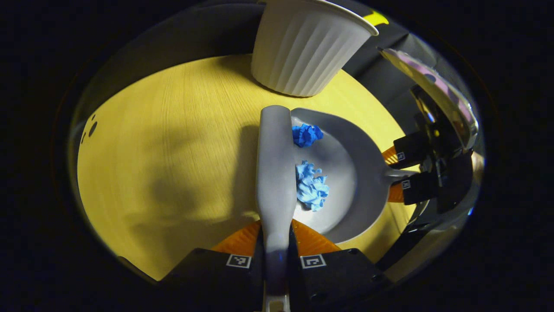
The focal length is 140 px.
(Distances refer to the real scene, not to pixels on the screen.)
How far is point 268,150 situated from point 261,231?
0.297ft

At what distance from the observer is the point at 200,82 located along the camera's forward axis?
22.1 centimetres

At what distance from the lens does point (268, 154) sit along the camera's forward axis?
0.134 metres

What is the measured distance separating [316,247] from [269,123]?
0.465 ft

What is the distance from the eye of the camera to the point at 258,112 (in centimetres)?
22.1

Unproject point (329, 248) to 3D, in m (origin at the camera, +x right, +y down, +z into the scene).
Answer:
(0.040, 0.077, 0.079)

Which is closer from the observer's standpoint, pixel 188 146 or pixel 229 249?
pixel 229 249

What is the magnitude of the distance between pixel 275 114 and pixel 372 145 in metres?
0.186

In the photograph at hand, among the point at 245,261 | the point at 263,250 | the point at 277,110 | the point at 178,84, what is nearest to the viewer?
the point at 245,261

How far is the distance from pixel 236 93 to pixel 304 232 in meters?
0.269

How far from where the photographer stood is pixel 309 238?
0.322ft

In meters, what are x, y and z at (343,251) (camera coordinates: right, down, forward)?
(0.046, 0.072, 0.066)

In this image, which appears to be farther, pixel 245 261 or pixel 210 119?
pixel 210 119

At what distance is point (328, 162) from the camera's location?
0.208 meters

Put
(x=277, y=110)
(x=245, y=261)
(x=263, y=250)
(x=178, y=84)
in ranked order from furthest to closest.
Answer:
(x=178, y=84) → (x=277, y=110) → (x=263, y=250) → (x=245, y=261)

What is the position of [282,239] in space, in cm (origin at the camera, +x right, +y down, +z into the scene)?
(0.5, 7.6, 9.7)

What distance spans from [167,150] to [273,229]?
18.8 cm

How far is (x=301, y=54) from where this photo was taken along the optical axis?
151mm

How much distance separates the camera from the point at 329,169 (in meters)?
0.204

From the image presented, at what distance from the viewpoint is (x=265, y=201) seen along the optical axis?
114mm

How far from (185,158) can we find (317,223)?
214 mm

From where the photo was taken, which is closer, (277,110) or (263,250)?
(263,250)

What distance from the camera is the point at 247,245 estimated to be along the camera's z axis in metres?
0.086
